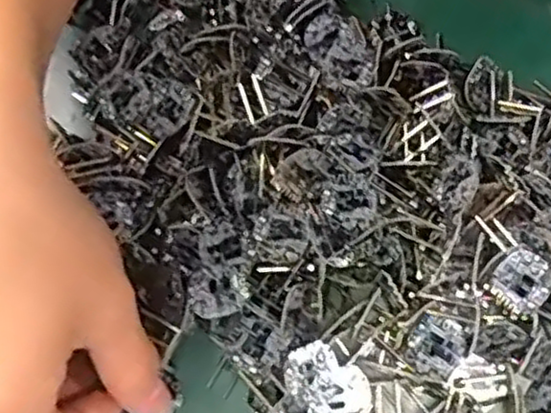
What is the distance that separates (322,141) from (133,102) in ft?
0.270

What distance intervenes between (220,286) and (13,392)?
0.275ft

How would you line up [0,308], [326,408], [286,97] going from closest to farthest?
[0,308], [326,408], [286,97]

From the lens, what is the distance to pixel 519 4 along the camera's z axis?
0.334 m

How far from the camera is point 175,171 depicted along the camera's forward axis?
326 millimetres

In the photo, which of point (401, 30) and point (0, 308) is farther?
point (401, 30)

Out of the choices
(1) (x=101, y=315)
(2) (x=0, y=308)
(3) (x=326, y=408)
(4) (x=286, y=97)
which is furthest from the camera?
(4) (x=286, y=97)

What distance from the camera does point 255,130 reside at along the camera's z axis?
0.311 metres

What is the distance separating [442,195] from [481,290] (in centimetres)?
4.3

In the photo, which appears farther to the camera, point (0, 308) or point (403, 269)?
point (403, 269)

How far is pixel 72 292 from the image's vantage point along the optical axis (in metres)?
0.249

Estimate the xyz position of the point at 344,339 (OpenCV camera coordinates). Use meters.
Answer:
(0.028, 0.053, 0.293)

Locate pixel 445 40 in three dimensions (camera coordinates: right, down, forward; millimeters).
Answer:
(80, -79, 334)

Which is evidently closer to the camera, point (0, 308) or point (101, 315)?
point (0, 308)

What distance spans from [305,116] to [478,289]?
0.341 feet

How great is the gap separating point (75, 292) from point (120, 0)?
0.165 meters

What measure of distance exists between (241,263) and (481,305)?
0.098m

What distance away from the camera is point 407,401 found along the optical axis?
1.009 ft

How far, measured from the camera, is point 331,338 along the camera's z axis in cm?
29.5

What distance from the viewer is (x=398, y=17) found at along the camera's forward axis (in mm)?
339

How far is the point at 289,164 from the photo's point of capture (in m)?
0.291

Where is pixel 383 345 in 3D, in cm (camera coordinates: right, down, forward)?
(4.4, 5.5, 29.2)

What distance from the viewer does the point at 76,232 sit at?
0.827ft
